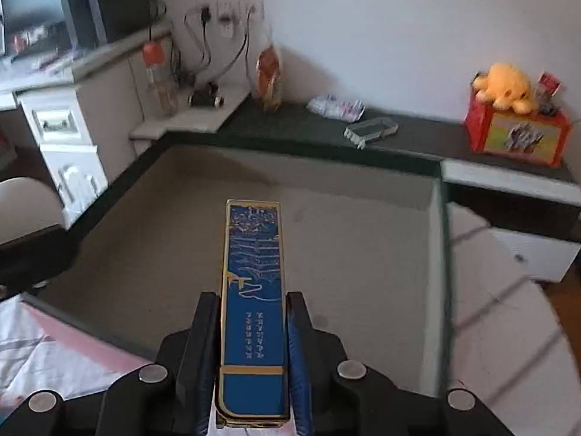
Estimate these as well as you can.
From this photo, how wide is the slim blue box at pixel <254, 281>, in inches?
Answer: 0.7 inches
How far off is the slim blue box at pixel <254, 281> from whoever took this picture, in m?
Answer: 0.109 metres
